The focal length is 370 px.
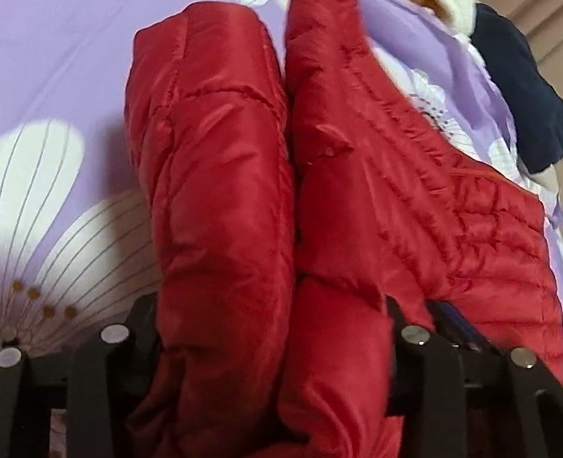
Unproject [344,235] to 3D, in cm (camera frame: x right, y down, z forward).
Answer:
(1.5, 0.2, 8.9)

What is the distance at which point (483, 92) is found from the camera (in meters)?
0.516

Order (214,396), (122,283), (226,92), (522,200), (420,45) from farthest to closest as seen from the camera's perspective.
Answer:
(420,45)
(522,200)
(122,283)
(226,92)
(214,396)

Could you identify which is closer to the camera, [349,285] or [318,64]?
[349,285]

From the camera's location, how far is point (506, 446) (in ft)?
0.187

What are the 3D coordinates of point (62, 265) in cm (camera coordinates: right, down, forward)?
(-9.4, 1.9, 14.2)

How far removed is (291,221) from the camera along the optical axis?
0.306 ft

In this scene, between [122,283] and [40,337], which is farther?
[122,283]

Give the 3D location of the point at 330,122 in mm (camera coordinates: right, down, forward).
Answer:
(14, -30, 103)

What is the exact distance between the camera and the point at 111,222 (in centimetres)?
16.4

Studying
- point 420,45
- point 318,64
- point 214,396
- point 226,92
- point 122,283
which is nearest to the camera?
point 214,396

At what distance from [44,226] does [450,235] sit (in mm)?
233

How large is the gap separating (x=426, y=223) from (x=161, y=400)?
17.7 cm

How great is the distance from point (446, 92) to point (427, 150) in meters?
0.374

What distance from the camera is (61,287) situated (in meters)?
0.138

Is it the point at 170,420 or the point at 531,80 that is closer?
the point at 170,420

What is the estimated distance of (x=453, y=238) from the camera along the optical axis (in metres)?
0.235

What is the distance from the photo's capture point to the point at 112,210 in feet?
0.546

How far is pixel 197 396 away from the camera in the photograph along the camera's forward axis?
72mm

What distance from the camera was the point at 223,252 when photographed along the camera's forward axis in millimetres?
79

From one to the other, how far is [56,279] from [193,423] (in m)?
0.103

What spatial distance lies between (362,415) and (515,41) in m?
0.718

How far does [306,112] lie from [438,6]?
19.90 inches
